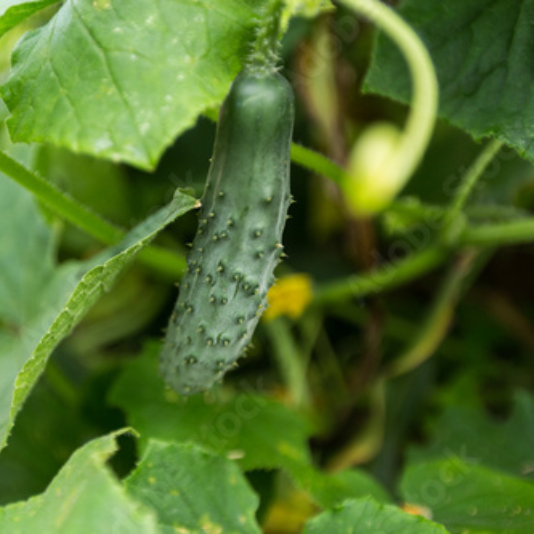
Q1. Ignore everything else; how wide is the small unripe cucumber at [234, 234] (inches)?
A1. about 1 inch

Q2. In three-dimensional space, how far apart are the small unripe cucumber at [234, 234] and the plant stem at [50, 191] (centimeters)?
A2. about 6 centimeters

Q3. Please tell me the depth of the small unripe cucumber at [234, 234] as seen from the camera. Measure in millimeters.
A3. about 343 millimeters

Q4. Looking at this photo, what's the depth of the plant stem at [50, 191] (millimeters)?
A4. about 374 millimeters

